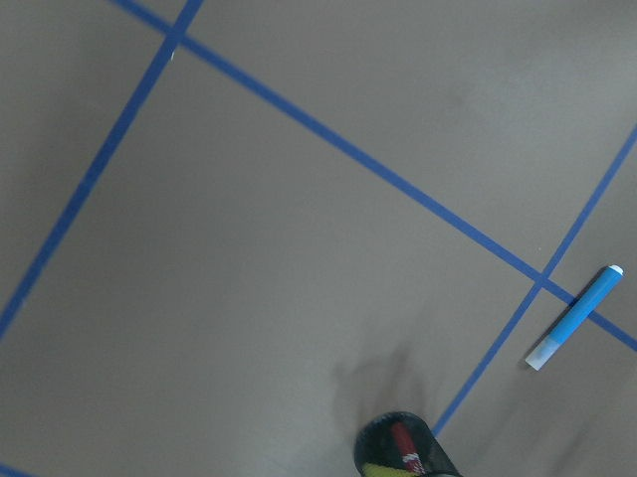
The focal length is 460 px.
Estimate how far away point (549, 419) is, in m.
0.50
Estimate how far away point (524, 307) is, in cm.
46.2
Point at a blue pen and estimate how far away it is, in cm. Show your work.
Pixel: (611, 275)
Endpoints: (531, 365), (619, 267)
Apparent size = √((619 - 531)² + (365 - 267)²) = 132 px
Real size ≈ 13.1 cm
Depth = focal length × real size / apparent size = 460 × 13.1 / 132 = 45.7 cm
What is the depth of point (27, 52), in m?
0.34
